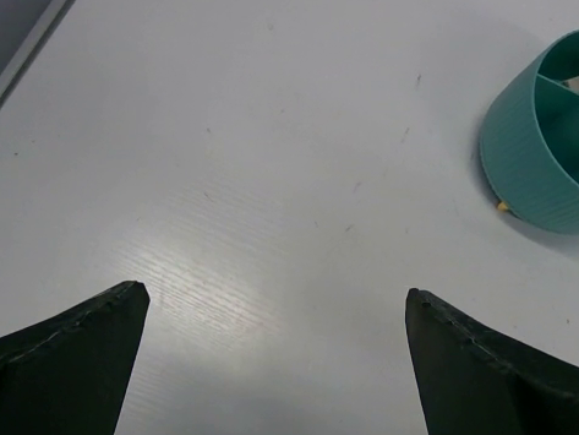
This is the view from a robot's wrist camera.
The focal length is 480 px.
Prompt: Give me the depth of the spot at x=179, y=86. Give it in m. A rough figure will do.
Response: 0.41 meters

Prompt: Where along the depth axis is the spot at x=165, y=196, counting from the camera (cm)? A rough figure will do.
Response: 38 centimeters

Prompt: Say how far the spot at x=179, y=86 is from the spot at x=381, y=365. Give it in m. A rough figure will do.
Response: 0.28 meters

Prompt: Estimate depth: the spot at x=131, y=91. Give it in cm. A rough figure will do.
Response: 40 centimeters

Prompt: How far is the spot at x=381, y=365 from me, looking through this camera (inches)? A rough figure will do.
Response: 14 inches

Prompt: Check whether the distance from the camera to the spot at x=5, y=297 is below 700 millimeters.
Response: yes

